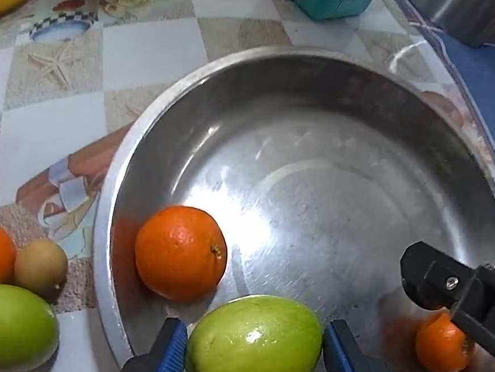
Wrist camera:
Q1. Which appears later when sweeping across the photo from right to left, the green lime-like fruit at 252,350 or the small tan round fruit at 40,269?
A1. the small tan round fruit

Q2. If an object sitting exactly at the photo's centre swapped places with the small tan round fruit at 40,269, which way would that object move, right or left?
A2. left

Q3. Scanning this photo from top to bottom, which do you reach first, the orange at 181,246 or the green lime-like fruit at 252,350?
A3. the orange

